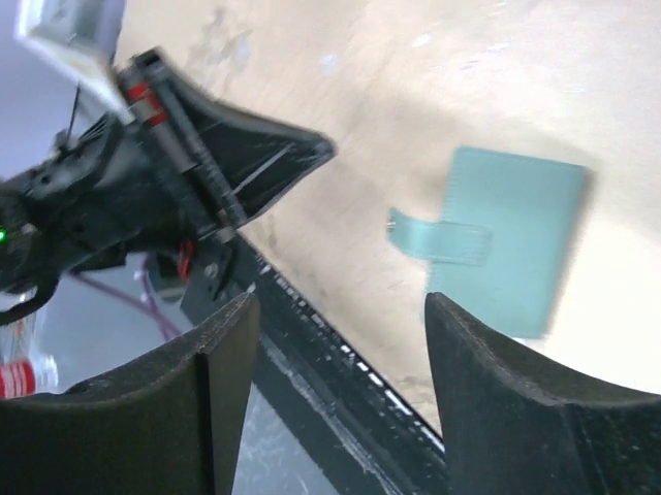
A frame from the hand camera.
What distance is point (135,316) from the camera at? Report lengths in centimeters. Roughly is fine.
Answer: approx. 58 centimeters
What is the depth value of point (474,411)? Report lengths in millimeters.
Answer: approx. 88 millimeters
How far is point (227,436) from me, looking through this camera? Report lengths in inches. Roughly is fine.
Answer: approx. 4 inches
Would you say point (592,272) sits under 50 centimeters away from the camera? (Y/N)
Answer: Y
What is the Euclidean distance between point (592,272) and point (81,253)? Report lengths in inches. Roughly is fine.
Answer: approx. 11 inches
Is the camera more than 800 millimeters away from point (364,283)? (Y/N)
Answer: N
